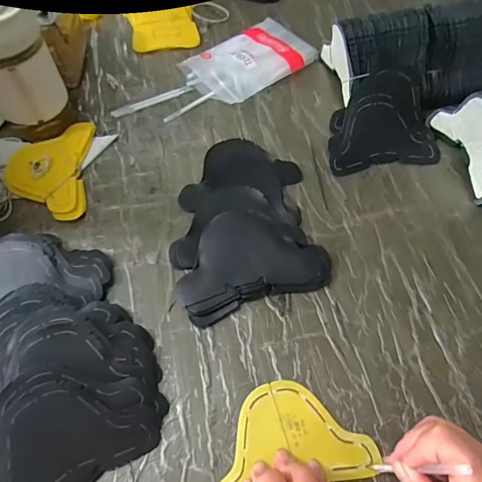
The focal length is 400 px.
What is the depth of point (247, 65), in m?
0.55
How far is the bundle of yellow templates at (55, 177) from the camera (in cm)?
46.8
